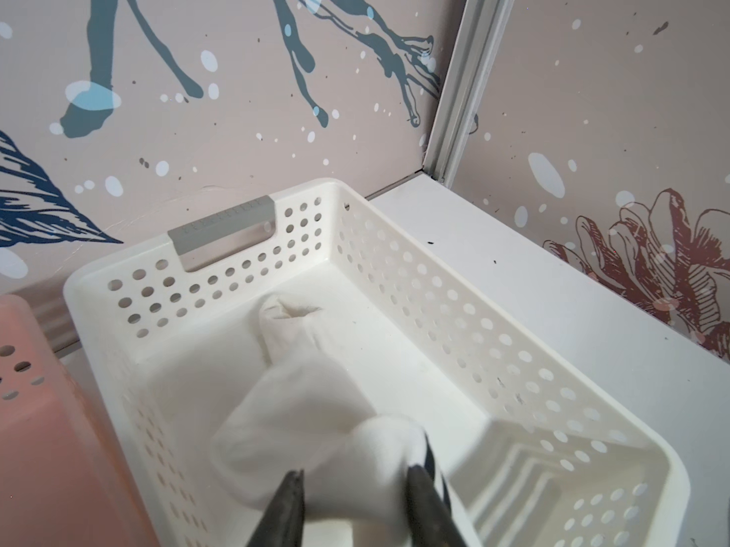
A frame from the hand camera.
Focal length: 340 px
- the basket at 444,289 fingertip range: 0.174 m.
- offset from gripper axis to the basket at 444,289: 0.068 m right; 0.022 m down.
